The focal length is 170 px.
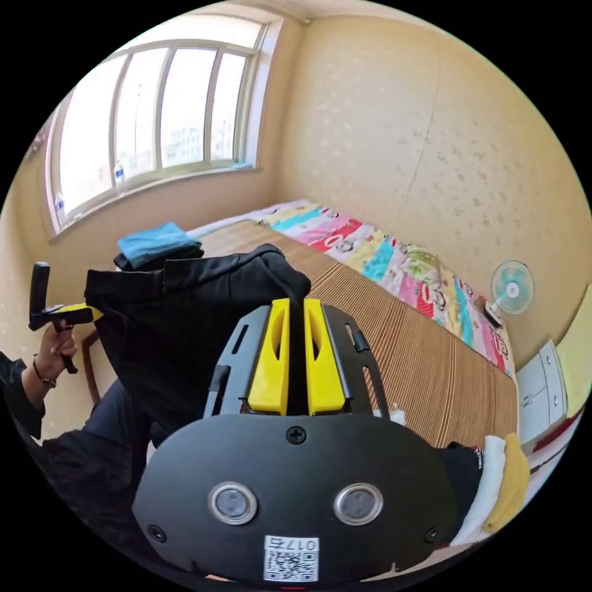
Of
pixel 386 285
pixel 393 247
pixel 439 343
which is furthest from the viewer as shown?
pixel 393 247

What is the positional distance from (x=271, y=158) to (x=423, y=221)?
5.557 ft

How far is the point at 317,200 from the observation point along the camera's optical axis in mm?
1630

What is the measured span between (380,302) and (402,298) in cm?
18.3

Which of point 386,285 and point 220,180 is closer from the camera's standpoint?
point 386,285

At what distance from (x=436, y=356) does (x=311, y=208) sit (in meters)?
1.559

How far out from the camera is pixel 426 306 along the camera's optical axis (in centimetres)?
79.7

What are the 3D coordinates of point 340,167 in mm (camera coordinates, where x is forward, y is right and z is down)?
(1300, 432, -1281)

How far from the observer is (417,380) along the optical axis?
0.507 metres

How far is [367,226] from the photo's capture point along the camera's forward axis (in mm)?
1414

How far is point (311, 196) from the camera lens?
1644mm

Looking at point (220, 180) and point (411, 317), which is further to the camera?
point (220, 180)

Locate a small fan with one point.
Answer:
(512,287)

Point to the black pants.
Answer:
(179, 327)

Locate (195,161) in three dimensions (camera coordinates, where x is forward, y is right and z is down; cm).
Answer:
(113.4, -94.7, -133.5)

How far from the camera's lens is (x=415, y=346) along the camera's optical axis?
2.003 ft

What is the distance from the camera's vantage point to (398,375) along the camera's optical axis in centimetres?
52.0

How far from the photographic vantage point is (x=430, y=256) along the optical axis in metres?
1.073

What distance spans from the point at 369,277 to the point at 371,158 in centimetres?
116.2

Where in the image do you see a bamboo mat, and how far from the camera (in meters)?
[401,351], 0.590 meters
